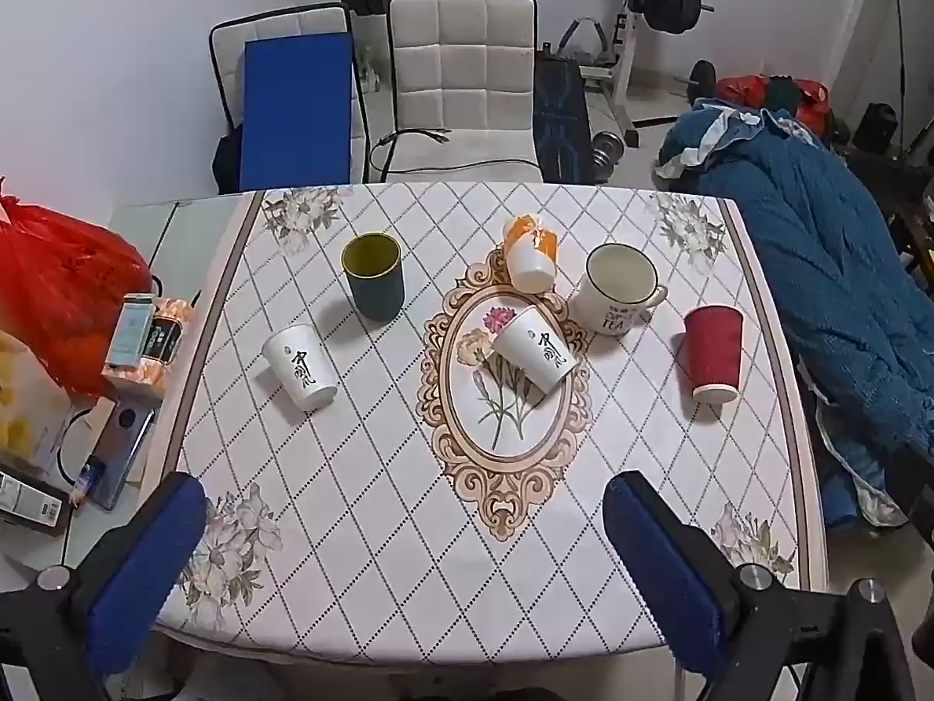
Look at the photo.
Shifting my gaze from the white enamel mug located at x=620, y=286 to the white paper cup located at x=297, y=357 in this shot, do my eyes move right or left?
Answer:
Left.
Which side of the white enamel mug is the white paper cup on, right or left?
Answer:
Left.
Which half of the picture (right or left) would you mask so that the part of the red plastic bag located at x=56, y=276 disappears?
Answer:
Left.
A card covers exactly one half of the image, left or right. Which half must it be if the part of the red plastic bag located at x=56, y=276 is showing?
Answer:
Right.
